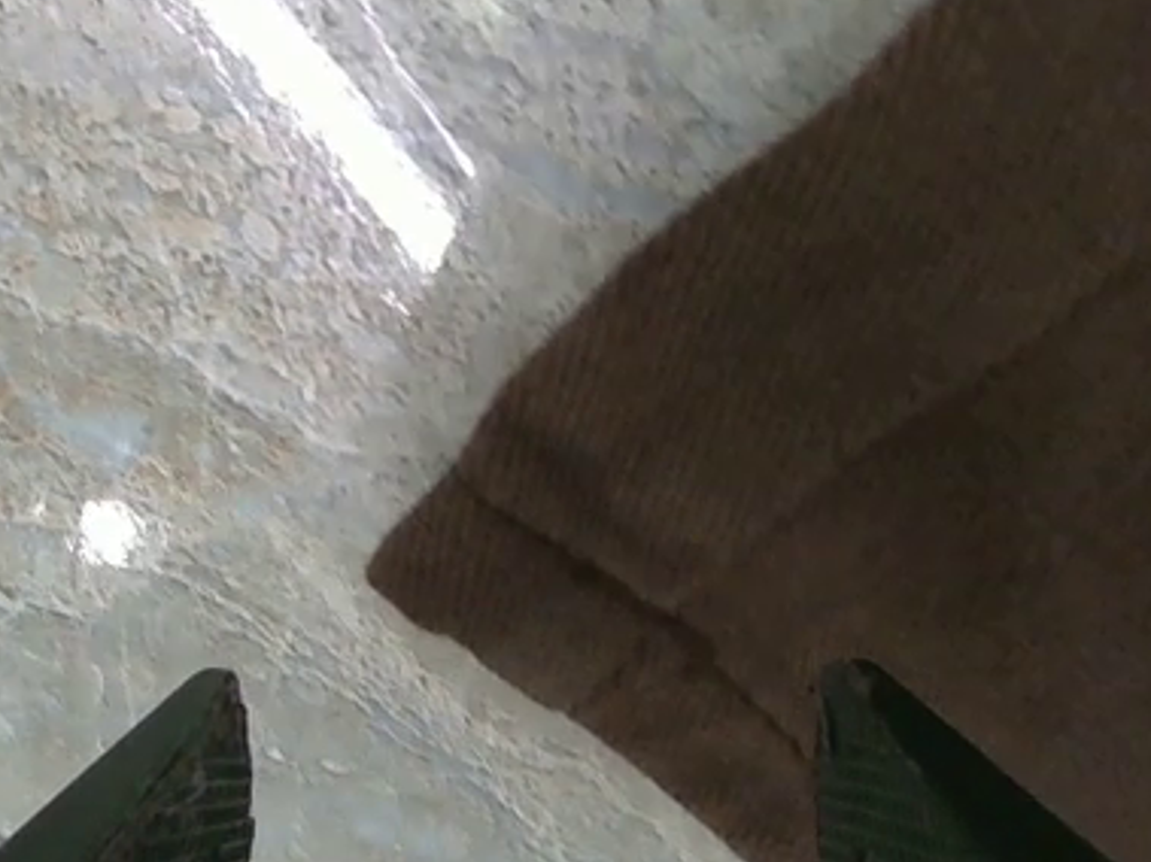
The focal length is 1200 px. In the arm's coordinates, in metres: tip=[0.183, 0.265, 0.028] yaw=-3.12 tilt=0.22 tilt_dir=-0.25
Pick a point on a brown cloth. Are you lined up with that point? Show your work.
Brown cloth: at (1040, 396)
Spot straight below the gripper: (581, 567)
Error right in the picture: about 0.038 m
Error up in the picture: about 0.022 m
Picture right, in the arm's axes = (cos(yaw), sin(yaw)) = (cos(-3.12), sin(-3.12)) = (-1.000, -0.022)
Picture up, in the arm's axes = (-sin(yaw), cos(yaw)) = (0.022, -1.000)
Move = error right * picture right + error up * picture up = 0.038 * (-1.000, -0.022) + 0.022 * (0.022, -1.000) = (-0.038, -0.023) m
Target = tip + move = (0.183, 0.265) + (-0.038, -0.023) = (0.145, 0.242) m
Length of the move = sqrt((-0.038)^2 + (-0.023)^2) = 0.044 m
Lined up (within 0.02 m)? 0.044 >= 0.02, so no
